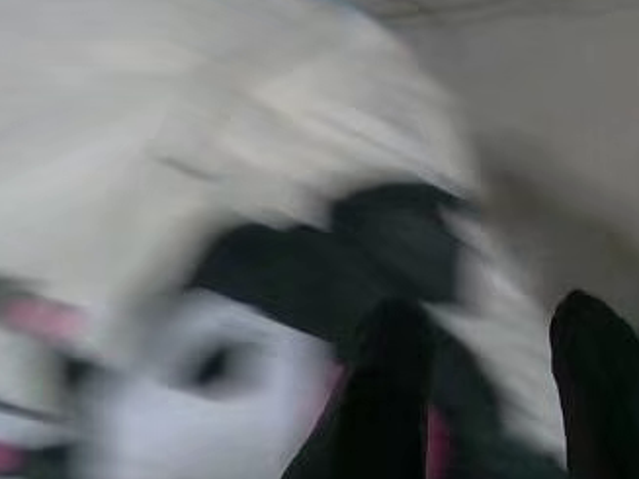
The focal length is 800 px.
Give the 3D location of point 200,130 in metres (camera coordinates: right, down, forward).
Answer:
(-0.042, -0.039, 0.294)

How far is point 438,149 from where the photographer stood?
0.334 m

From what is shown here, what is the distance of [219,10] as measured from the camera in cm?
33.9

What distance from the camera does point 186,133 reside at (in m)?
0.291

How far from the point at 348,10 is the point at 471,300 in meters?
0.172

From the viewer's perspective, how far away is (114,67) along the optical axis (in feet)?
1.007

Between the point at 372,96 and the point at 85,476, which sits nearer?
the point at 85,476

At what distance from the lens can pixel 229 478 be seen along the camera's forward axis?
0.216 m

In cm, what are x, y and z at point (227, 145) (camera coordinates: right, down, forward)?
(-3.2, -3.4, 29.5)

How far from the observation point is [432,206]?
0.296 meters

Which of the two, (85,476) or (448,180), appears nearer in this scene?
(85,476)

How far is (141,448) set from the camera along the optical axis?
222mm

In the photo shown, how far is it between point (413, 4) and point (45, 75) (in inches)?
26.72

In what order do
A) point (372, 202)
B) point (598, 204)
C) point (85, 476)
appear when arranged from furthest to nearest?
point (598, 204) > point (372, 202) > point (85, 476)

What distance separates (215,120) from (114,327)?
92 mm

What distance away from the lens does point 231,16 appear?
1.109 feet

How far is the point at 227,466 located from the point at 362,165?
0.132m

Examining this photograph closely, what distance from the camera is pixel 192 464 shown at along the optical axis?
0.717 feet

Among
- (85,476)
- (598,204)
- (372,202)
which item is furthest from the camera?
(598,204)

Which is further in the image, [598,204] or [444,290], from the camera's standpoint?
[598,204]

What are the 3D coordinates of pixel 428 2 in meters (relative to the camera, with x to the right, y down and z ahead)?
(0.127, -0.274, 0.913)

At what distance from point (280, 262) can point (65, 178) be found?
3.04 inches

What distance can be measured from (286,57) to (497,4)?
0.645m
